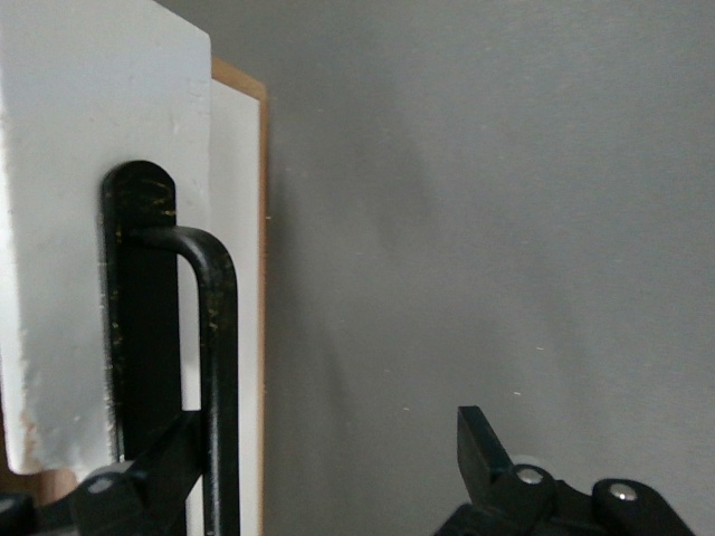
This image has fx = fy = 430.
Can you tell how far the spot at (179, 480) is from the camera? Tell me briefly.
The spot at (179, 480) is at a depth of 12.9cm.
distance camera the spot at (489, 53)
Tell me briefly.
The spot at (489, 53) is at a depth of 24.8cm.
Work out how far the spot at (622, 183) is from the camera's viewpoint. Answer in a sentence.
In camera coordinates, the spot at (622, 183) has a depth of 23.7cm.
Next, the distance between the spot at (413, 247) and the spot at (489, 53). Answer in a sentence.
The Euclidean distance from the spot at (413, 247) to the spot at (489, 53) measures 12.1cm.
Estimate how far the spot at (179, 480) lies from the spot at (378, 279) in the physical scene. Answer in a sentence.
The distance of the spot at (378, 279) from the spot at (179, 480) is about 18.0cm.
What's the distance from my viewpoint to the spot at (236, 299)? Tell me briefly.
The depth at the spot at (236, 299) is 13.5cm.
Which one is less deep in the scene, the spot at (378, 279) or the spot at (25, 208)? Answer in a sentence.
Of the spot at (25, 208) and the spot at (378, 279), the one nearer the lens is the spot at (25, 208).
